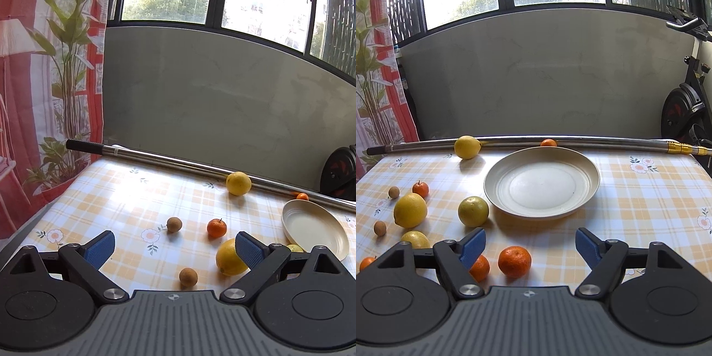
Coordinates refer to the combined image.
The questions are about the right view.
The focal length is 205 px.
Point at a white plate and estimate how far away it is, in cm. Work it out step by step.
Location: (587, 175)
Opposite edges: (484, 183), (599, 183)
Size in the image = 599 − 484 = 115 px
True size ≈ 19.2 cm
Depth = focal length × true size / size in the image = 205 × 19.2 / 115 = 34.2 cm
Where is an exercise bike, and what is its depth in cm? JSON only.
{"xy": [687, 109], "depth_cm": 81.3}
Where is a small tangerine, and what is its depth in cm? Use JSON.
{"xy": [549, 142], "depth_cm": 43.1}
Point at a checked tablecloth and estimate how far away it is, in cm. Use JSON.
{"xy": [654, 213], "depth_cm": 27.6}
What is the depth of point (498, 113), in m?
1.480
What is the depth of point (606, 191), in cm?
33.2
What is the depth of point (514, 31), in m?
1.083
